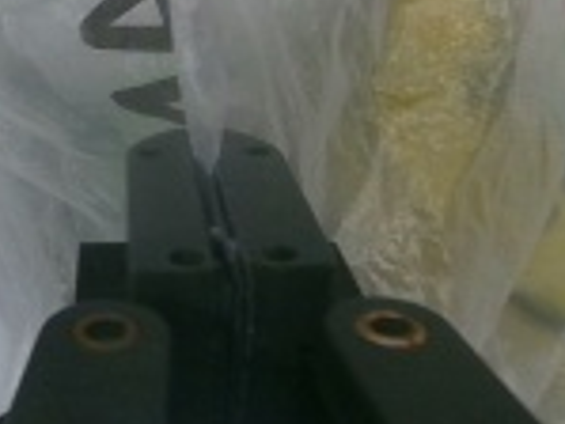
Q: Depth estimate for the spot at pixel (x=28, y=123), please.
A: ~20.4 centimeters.
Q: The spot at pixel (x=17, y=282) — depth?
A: ~20.4 centimeters.
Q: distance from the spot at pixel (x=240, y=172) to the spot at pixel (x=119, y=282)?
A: ~2.4 centimeters.
